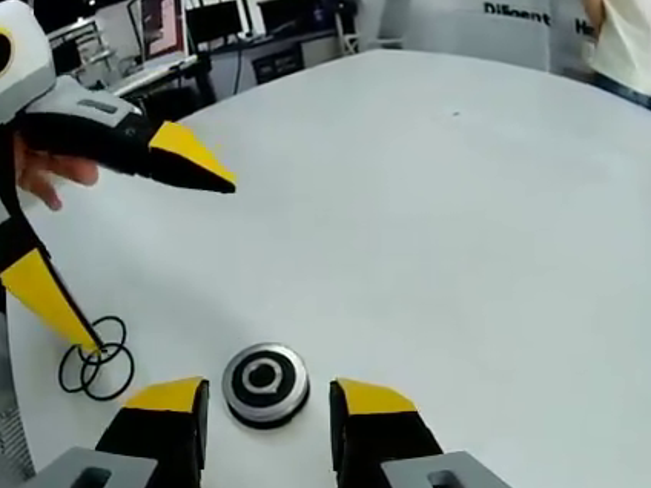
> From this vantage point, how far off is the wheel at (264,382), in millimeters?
140 mm
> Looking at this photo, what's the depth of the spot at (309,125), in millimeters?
440 mm
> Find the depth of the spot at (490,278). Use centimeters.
19.9 cm
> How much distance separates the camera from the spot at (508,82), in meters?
0.579 m
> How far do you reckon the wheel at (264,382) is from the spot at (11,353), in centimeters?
23.4 cm
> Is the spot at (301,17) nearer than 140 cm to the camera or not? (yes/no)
No
